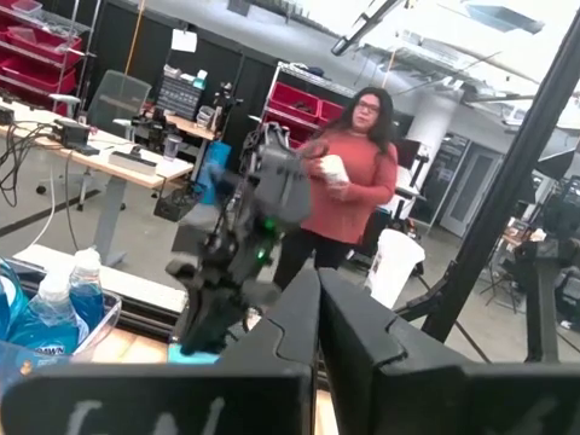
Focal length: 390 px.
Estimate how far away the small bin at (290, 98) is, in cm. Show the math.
Physical size ≈ 54.7 cm
Edges: (272, 93), (318, 112)
Size in the image = √((318 − 272)² + (112 − 93)²) = 50 px
Depth = focal length × physical size ÷ size in the image = 390 × 54.7 ÷ 50 = 426.7 cm
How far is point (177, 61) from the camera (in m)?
4.336
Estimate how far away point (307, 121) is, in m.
4.267
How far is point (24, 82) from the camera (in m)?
3.892
